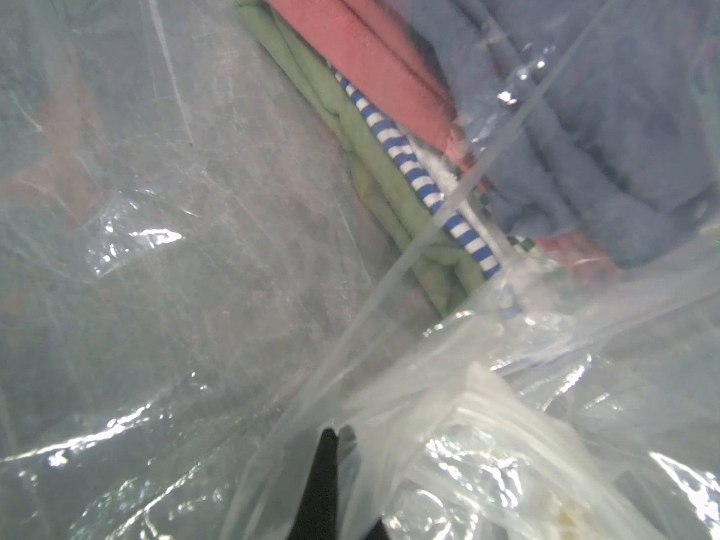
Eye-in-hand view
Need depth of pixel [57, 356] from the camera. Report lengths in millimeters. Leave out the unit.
114
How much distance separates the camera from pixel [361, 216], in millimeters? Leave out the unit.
167
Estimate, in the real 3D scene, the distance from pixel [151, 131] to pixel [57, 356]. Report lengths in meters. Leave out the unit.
0.112
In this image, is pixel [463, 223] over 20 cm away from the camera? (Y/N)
N.
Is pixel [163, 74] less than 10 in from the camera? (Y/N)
Y.
